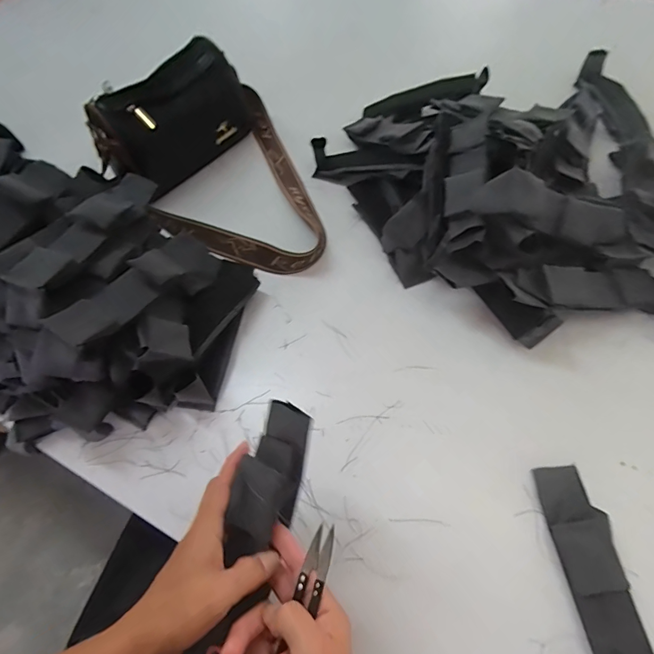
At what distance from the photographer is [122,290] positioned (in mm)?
438

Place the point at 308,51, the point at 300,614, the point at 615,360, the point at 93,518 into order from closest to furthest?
the point at 300,614, the point at 615,360, the point at 308,51, the point at 93,518

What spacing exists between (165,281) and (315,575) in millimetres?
333

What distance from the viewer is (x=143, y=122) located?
59.4cm

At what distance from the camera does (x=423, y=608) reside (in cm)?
35.9

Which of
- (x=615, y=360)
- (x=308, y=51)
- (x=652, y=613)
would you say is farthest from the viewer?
(x=308, y=51)

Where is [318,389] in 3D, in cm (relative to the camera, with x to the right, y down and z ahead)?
(-1.0, 7.1, 46.4)

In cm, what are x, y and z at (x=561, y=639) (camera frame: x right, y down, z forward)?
(19.0, 25.4, 33.0)

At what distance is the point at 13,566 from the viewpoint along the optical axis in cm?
121.1

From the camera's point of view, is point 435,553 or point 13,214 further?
point 13,214

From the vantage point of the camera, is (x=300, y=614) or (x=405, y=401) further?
(x=405, y=401)

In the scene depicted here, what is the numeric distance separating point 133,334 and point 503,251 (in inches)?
16.32

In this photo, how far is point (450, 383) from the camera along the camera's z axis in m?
0.455

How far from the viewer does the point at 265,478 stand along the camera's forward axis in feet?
1.006

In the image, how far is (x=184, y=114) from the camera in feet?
2.064

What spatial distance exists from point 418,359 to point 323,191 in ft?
1.068

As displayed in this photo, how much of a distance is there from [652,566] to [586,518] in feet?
0.203

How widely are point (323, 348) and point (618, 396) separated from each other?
0.324 m

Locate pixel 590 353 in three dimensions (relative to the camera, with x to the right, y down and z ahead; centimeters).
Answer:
(29.9, 3.0, 46.0)

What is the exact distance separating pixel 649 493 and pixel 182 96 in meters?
0.760

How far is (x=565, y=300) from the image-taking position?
431 mm

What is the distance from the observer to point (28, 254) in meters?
0.434

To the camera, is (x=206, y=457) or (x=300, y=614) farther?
(x=206, y=457)
